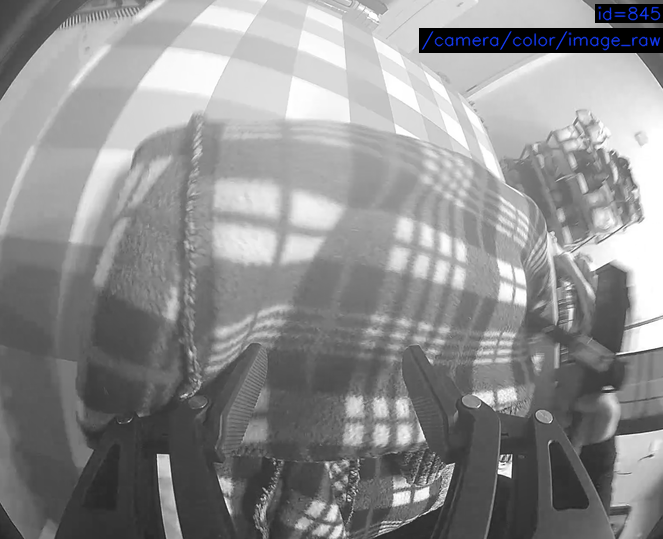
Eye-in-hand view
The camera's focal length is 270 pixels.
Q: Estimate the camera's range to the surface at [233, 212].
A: Its depth is about 9.8cm.
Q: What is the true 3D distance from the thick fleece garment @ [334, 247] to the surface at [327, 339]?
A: It's about 4.2cm.
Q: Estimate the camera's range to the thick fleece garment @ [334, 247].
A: About 12.0cm from the camera.
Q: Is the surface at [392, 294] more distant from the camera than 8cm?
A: yes
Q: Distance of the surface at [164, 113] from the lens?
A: Maybe 10.8cm.
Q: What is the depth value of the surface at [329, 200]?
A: Around 12.0cm.
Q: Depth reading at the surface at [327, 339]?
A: About 11.8cm.
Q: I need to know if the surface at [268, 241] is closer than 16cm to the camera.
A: yes
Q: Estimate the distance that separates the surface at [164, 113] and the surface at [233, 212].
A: Close to 8.6cm.
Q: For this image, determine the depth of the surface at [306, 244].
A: That's 11.5cm.
